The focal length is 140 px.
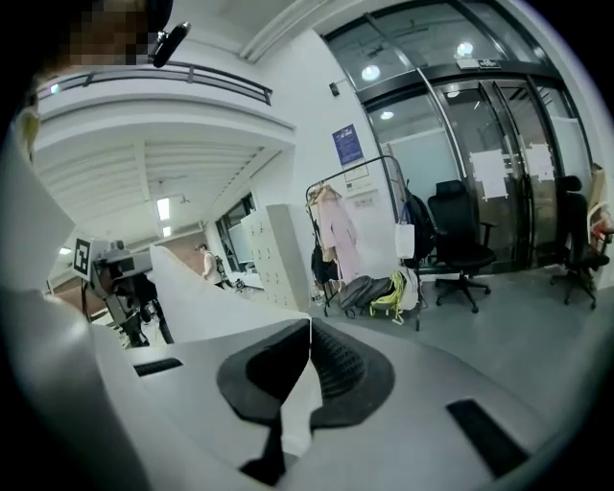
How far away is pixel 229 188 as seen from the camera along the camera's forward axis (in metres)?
3.203

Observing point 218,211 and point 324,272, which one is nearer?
point 324,272

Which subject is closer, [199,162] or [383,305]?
[383,305]

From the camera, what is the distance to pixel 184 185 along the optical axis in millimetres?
2305

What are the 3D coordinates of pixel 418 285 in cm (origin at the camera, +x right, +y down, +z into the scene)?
(97.7, 34.8, 112.8)

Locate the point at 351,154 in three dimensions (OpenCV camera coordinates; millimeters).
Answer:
(483, -1112, 1546)

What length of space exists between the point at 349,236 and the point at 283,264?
1.150m

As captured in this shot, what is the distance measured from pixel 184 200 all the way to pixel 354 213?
3.073 meters

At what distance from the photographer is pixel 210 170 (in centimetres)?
224.4

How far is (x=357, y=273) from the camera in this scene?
1687mm

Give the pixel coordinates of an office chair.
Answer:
(460, 231)

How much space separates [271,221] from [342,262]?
1271mm

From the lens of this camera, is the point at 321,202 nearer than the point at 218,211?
Yes

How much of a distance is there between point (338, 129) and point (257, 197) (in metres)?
2.005

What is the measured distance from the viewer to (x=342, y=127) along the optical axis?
1477mm

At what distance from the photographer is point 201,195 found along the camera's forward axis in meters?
3.076

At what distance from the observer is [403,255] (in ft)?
3.537

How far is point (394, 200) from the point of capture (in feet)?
5.407
